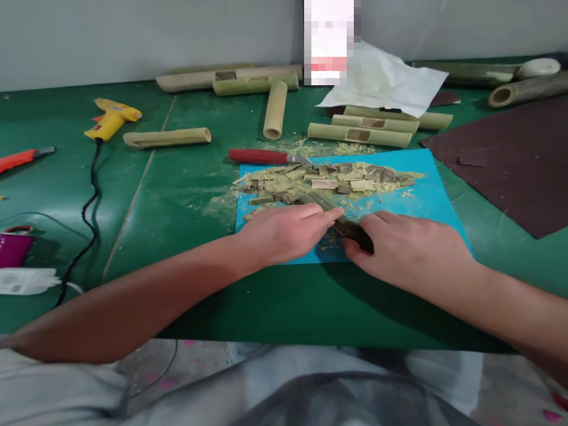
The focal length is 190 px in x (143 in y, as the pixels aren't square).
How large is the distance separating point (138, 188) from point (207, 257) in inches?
9.11

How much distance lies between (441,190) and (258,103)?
1.245 ft

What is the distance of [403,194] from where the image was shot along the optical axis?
0.26 meters

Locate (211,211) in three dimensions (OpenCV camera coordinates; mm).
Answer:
(-106, -4, 297)

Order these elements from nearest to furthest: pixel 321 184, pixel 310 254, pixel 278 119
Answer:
pixel 310 254 < pixel 321 184 < pixel 278 119

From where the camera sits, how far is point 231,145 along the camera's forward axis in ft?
1.13

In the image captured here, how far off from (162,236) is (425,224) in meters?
0.33

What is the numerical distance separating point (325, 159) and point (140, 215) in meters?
0.31

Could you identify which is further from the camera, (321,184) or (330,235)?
(321,184)

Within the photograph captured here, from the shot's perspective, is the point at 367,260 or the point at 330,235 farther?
the point at 330,235

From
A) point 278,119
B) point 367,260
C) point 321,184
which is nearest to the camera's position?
point 367,260

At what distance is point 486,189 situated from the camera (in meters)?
0.25

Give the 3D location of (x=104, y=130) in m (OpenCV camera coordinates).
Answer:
(-0.329, -0.201, 0.384)

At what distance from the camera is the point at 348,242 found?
218 millimetres

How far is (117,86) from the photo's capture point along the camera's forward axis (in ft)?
1.45

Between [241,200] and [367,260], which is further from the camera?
[241,200]

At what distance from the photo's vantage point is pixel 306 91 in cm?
37.3

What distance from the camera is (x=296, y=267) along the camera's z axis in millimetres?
240

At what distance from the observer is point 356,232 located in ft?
0.73

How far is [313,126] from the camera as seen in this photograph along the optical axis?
0.30 meters

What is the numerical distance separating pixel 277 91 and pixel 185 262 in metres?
0.39

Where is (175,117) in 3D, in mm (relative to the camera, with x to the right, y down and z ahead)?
(-210, -249, 396)

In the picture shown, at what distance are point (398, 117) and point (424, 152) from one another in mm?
83
